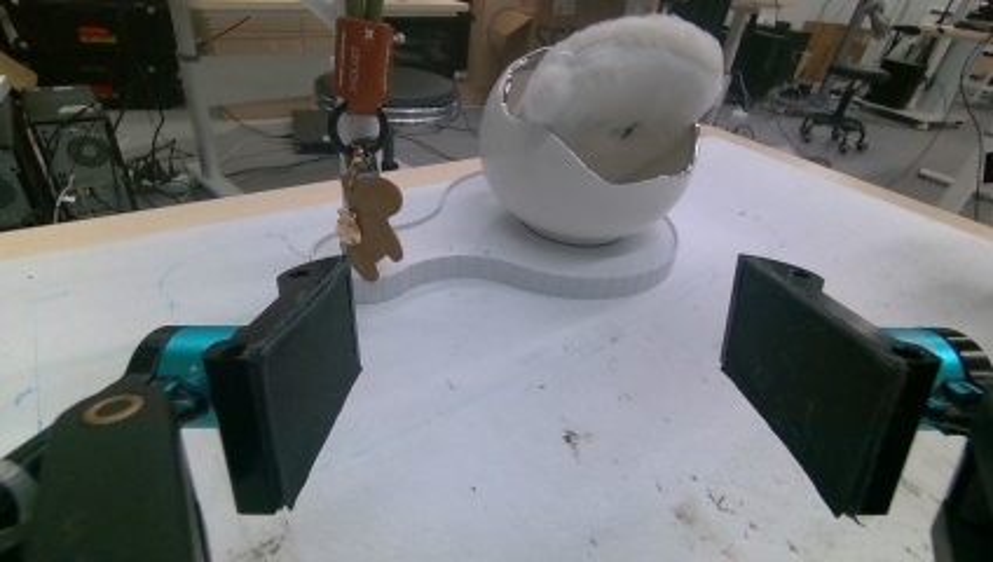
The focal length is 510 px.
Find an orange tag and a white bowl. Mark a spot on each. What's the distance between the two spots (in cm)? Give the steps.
Orange tag: pixel (364, 48), depth ~ 21.5 cm
White bowl: pixel (581, 209), depth ~ 28.7 cm
Gap across the image ~ 12.0 cm
Depth gap = 28.7 - 21.5 = 7.2 cm
Straight-line distance = sqrt(gap across the image**2 + depth gap**2) = sqrt(12.0**2 + 7.2**2) = 14.0 cm
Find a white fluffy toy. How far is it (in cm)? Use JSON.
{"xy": [626, 85], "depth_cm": 26.2}
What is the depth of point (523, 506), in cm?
18.6
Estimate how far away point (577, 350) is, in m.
0.26
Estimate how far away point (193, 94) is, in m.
1.51
